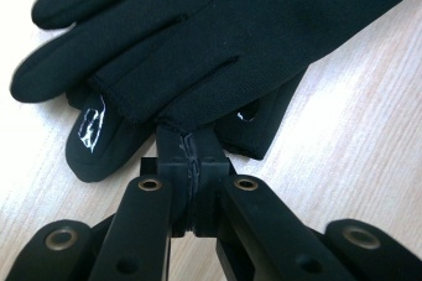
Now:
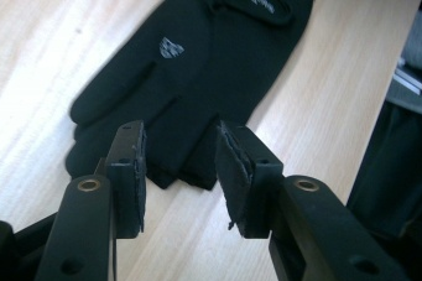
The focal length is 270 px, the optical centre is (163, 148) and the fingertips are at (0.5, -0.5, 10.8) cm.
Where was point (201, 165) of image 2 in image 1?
[242, 136]
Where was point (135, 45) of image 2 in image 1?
out of view
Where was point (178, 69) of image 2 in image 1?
out of view
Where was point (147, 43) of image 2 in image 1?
out of view
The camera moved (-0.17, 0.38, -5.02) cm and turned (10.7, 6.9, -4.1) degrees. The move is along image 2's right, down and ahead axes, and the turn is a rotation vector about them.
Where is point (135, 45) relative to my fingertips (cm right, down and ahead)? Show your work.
Match in image 1: out of view, so can't triangulate
Depth: about 19.0 cm
Right of the camera = (x - centre x) * depth / focal length = (135 - 163) * 19.0 / 270 = -2.0 cm
Down from the camera = (y - centre y) * depth / focal length = (45 - 148) * 19.0 / 270 = -7.2 cm
From the fingertips = (right, down, depth) - fingertips = (-2.0, -7.2, 19.0) - (0.5, -0.5, 10.8) = (-2.5, -6.7, 8.2) cm
Would closing now pinch that exact spot? no
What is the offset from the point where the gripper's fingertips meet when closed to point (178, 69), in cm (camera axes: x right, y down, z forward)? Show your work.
Match in image 1: out of view, so can't triangulate
Depth: about 18.6 cm
Right of the camera = (x - centre x) * depth / focal length = (178 - 163) * 18.6 / 270 = 1.0 cm
Down from the camera = (y - centre y) * depth / focal length = (69 - 148) * 18.6 / 270 = -5.4 cm
From the fingertips = (right, down, depth) - fingertips = (1.0, -5.4, 18.6) - (0.5, -0.5, 10.8) = (0.5, -4.9, 7.8) cm
Would closing now pinch that exact spot? no
